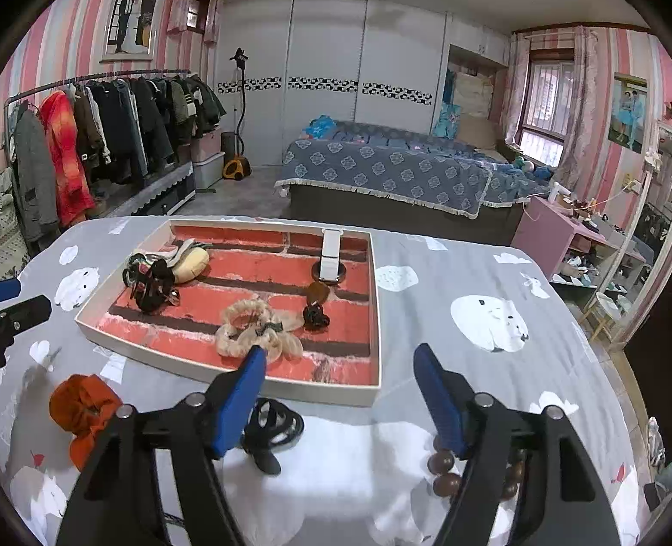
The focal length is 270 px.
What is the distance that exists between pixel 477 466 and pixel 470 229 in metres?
1.85

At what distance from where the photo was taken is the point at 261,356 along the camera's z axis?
0.354ft

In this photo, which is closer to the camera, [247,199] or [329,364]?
[329,364]

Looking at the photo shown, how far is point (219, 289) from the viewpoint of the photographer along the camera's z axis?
0.29 meters

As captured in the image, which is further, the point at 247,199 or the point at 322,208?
the point at 247,199

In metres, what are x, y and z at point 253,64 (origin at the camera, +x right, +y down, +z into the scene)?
(-1.058, -2.649, 2.471)

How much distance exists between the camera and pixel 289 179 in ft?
4.77

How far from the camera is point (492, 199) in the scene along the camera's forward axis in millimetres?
1482

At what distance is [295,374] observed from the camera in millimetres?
216

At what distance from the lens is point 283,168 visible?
141.9cm

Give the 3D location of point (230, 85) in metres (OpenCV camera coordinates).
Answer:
(-1.384, -2.449, 2.622)

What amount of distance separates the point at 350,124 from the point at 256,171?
4.400 ft

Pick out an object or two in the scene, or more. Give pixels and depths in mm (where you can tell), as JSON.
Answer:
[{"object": "pink cabinet", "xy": [548, 231], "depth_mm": 1264}, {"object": "bed", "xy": [394, 175], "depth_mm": 1455}, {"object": "clothes rack", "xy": [101, 124]}, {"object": "cream scrunchie", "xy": [256, 328], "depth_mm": 236}, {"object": "white-strap watch", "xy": [330, 257], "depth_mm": 311}, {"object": "orange scrunchie", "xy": [82, 409]}]

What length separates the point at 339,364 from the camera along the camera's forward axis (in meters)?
0.23

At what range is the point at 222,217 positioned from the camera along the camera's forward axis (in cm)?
45.0

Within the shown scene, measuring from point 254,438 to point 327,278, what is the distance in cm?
19.8

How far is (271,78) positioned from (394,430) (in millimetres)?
3657

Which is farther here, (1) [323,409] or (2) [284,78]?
(2) [284,78]
